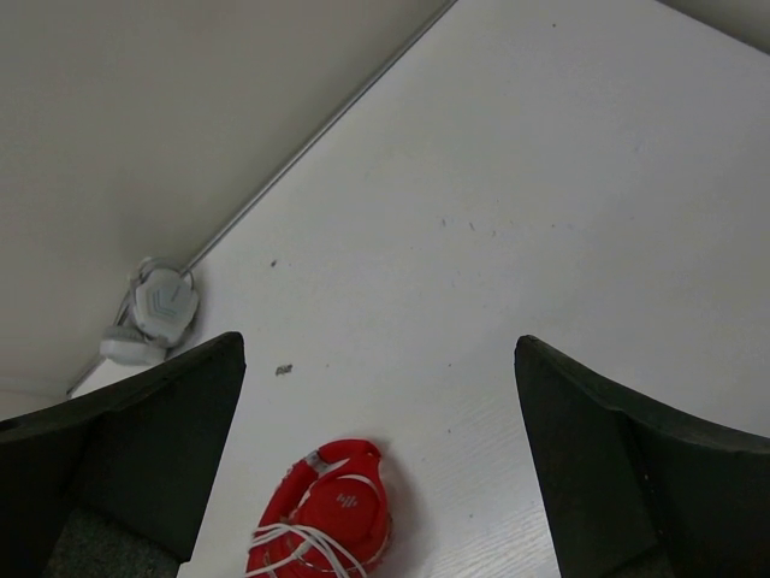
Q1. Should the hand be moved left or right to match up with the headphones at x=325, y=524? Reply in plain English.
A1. My answer: left.

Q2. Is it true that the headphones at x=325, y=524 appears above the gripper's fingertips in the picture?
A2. No.

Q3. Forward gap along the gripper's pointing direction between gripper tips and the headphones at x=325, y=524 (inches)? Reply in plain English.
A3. The headphones at x=325, y=524 are 0.5 inches ahead.

